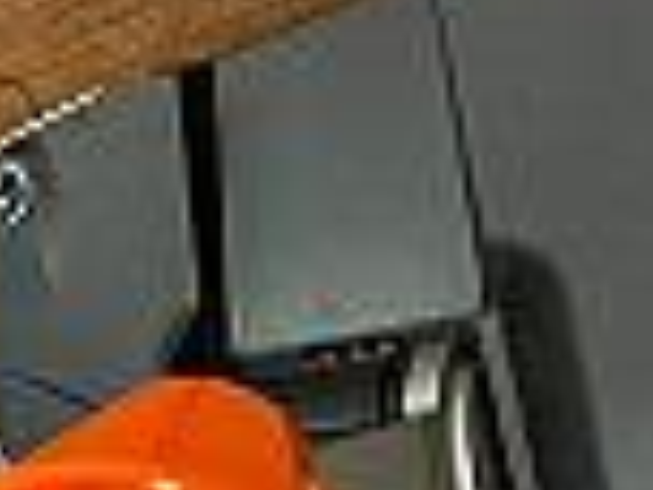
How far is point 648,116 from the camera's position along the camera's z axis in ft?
1.371

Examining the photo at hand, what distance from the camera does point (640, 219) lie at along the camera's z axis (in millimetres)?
410

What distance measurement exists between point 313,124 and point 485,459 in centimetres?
28.1

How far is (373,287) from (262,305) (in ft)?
0.284

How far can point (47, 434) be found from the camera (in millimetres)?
578

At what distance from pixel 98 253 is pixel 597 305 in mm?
353

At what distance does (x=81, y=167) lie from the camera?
1.961 feet

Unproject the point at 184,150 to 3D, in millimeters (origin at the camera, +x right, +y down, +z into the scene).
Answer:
(-103, -69, 558)

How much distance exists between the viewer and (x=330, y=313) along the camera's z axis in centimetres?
52.2

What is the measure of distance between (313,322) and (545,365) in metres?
0.168

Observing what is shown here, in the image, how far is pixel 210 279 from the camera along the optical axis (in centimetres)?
54.5

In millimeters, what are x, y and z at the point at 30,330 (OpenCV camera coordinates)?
(-239, 69, 601)

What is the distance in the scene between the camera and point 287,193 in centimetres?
55.6

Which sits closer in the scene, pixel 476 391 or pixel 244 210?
pixel 476 391

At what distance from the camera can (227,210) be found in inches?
22.50

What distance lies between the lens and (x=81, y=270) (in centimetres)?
58.4

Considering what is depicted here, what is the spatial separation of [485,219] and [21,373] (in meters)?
0.370

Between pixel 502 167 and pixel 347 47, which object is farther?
pixel 347 47

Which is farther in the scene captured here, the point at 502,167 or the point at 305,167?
the point at 305,167

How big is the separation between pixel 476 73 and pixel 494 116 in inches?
1.12

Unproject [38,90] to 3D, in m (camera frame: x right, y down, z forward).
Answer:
(-0.337, -0.182, 0.886)
